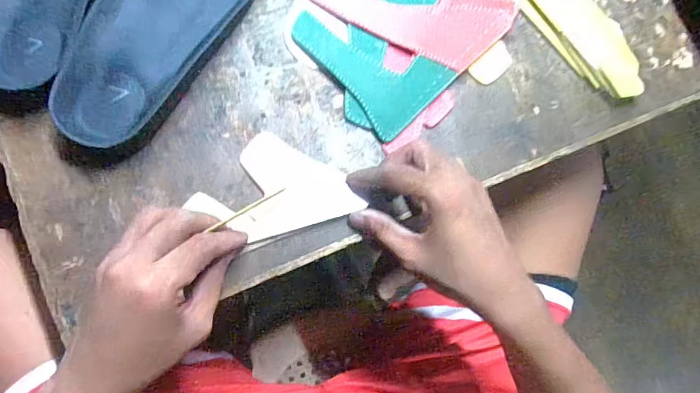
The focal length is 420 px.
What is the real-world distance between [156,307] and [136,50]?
205 mm

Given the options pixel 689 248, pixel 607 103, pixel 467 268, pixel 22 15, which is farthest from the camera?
pixel 689 248

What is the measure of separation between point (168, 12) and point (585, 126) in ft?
1.215

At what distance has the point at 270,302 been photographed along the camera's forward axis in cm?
57.5

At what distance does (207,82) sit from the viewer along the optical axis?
0.348 meters

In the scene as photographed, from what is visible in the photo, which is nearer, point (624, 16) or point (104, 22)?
point (104, 22)

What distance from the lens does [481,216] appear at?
0.957 feet

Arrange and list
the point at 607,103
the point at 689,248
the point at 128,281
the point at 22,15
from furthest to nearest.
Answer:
the point at 689,248 > the point at 607,103 > the point at 22,15 > the point at 128,281

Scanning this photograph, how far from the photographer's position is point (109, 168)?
324 mm

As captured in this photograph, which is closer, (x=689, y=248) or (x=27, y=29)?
(x=27, y=29)

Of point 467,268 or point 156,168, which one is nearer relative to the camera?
point 467,268

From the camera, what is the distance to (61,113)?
0.992ft

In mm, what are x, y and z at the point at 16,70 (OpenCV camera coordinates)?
(-247, -93, 305)

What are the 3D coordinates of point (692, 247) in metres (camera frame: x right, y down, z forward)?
(0.357, 0.054, 0.450)

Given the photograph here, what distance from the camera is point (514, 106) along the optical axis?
38.1 centimetres

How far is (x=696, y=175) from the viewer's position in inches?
17.18

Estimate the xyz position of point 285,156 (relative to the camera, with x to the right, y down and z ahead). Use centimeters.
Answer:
(-5.3, -3.3, 34.6)

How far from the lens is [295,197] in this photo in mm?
339

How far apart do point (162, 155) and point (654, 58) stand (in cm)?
45.2

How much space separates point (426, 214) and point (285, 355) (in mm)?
367

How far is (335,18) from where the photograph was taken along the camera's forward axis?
1.203 feet

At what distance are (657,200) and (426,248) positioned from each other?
1.107 ft

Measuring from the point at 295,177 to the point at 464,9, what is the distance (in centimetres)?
21.3
